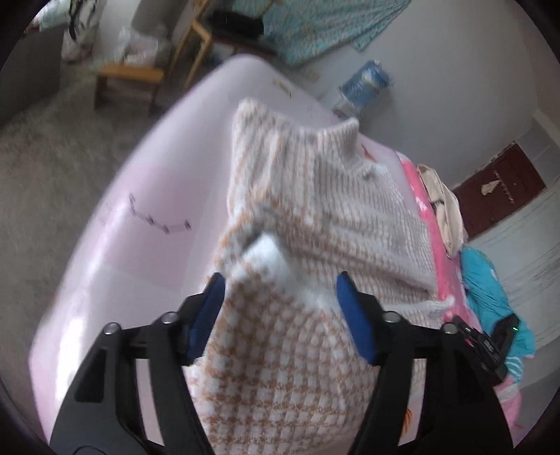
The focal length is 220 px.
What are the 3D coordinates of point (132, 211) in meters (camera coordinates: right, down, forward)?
(-0.114, -0.009, 0.136)

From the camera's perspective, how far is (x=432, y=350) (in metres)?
0.059

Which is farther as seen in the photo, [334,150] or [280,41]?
[280,41]

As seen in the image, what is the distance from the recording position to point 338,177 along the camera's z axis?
0.283m

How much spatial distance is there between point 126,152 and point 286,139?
0.728 m

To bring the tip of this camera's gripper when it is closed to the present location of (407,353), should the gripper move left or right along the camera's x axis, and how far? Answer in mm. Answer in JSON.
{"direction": "right", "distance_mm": 44}

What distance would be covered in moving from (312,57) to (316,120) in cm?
134.9

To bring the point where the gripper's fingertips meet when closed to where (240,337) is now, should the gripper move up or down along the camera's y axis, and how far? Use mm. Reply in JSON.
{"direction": "down", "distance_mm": 40}

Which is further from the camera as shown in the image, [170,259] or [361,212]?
[361,212]

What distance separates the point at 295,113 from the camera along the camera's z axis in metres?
0.388

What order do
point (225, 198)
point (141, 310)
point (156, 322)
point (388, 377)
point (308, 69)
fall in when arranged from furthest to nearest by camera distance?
1. point (308, 69)
2. point (225, 198)
3. point (141, 310)
4. point (156, 322)
5. point (388, 377)

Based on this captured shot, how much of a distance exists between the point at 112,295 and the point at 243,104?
25.9 cm

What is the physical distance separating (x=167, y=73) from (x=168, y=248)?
4.459 feet

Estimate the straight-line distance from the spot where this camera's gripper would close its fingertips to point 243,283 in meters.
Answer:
0.027

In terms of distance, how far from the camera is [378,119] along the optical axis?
1731 mm

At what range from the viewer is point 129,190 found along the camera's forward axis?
0.470ft

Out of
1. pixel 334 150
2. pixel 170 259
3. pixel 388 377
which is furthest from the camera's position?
pixel 334 150

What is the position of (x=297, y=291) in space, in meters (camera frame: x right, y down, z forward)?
(0.012, 0.053, 0.162)

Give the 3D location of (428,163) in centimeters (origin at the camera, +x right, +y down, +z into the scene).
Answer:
(177.4, -72.4, 209.2)

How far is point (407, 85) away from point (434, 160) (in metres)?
1.090

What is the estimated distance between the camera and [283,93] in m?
0.400

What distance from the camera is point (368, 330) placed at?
7.3 centimetres

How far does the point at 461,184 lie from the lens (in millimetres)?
2280

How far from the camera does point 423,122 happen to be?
65.57 inches

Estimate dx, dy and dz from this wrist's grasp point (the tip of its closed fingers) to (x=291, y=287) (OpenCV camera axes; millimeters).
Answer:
(7, 14, 27)

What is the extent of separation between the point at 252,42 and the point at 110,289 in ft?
3.737

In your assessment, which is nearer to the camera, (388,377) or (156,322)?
(388,377)
